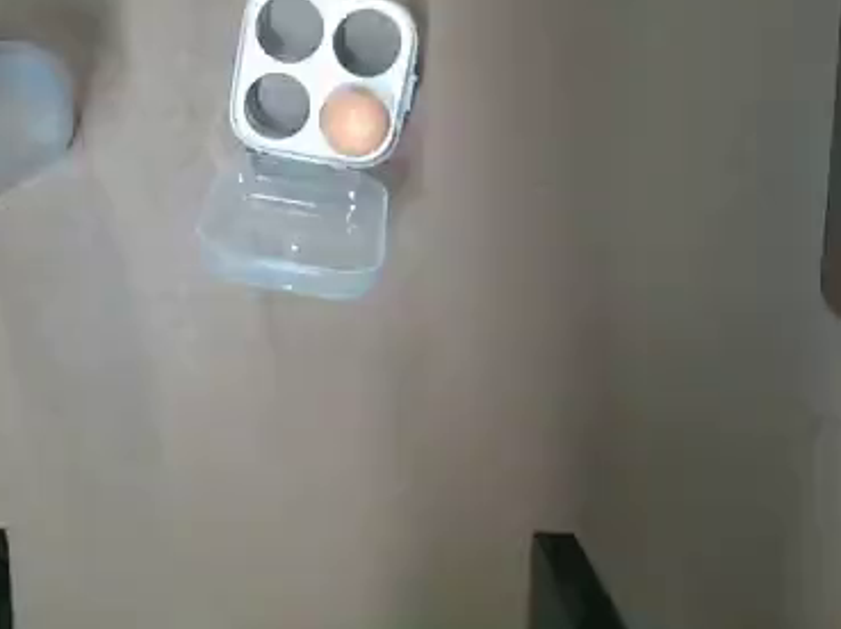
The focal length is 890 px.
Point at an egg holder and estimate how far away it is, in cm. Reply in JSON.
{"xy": [297, 217], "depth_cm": 52.0}
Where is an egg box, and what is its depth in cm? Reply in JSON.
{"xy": [327, 53], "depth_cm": 53.3}
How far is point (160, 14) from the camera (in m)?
0.555
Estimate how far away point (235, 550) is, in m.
0.667
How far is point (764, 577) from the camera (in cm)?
65.9
